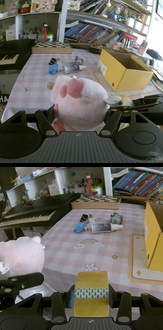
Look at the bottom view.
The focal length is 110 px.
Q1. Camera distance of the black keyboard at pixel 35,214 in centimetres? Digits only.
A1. 72.6

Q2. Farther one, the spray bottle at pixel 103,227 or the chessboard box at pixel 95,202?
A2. chessboard box

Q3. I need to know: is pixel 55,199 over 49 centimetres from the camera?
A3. Yes

